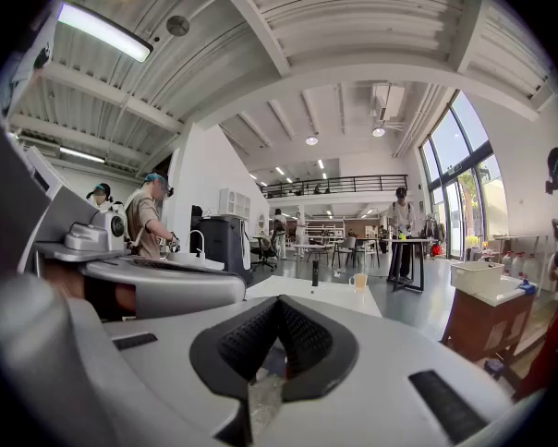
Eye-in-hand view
The range from the camera to the spot at pixel column 271, row 135 is 6.7 m.
The range from the camera to the spot at pixel column 379, row 275 is 2.3 m.
The range from the camera to the spot at pixel column 248, row 129 is 6.2 m.
The range from the camera to the spot at pixel column 316, row 195 is 6.5 m.
The range from the camera to the spot at pixel column 337, row 129 is 5.8 m.
The range from the camera to the spot at pixel column 241, row 136 is 6.6 m.
In camera coordinates, the spot at pixel column 239, row 126 has a depth of 6.0 m.
The Euclidean distance from the spot at pixel column 241, row 136 to the spot at pixel column 271, row 135 measures 1.6 m.
